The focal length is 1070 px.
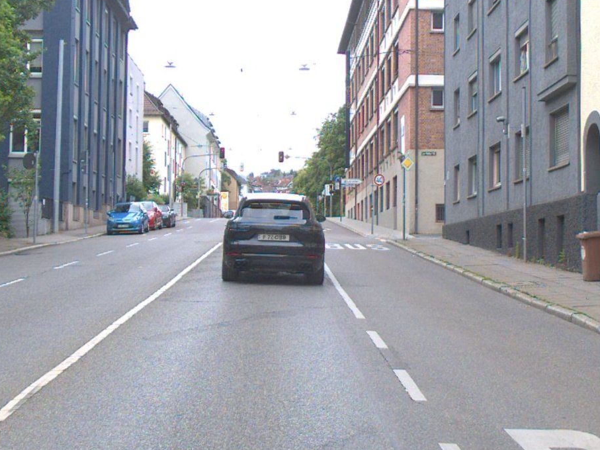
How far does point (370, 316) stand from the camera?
14.7 metres

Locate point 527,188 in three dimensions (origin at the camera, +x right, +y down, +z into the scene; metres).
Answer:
(5.75, -0.87, 26.91)

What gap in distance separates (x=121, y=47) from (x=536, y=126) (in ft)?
158

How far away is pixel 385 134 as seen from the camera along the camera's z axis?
2724 inches

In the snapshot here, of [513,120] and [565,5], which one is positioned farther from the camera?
[513,120]

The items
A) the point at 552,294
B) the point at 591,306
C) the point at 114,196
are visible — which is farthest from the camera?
the point at 114,196

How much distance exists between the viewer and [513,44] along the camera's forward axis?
97.9 ft

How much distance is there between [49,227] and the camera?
4866 cm

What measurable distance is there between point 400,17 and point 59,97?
19769mm

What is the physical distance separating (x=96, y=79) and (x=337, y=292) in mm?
45080

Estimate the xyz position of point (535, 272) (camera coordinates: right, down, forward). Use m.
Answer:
(5.13, 0.99, 23.26)

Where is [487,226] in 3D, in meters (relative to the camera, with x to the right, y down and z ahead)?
(5.85, 0.05, 33.26)

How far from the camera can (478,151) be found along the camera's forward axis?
35038mm

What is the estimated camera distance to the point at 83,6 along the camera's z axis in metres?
55.8

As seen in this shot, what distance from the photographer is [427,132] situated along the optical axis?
53153 millimetres

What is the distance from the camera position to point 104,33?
204 ft

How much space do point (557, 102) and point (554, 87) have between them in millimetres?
443

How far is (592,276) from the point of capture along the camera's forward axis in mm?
20635

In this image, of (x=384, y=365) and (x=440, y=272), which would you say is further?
(x=440, y=272)

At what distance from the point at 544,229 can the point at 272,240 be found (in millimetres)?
9563

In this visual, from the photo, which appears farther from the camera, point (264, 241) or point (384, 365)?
point (264, 241)

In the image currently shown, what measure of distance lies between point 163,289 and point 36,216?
117ft

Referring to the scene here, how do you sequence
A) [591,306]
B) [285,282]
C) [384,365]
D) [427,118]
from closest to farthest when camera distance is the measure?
[384,365]
[591,306]
[285,282]
[427,118]
